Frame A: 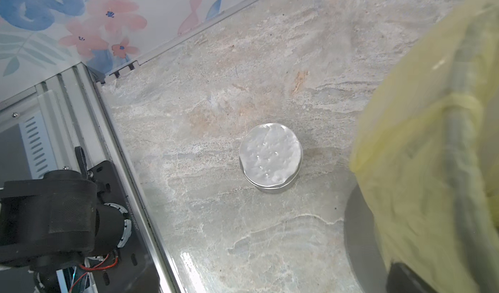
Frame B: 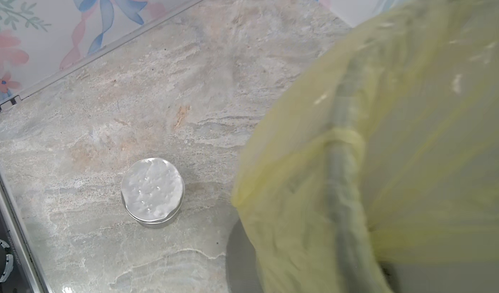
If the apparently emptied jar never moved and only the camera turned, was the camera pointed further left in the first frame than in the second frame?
Yes.

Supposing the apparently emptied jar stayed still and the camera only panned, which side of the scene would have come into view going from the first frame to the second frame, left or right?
Right.

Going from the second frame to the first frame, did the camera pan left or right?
Left.

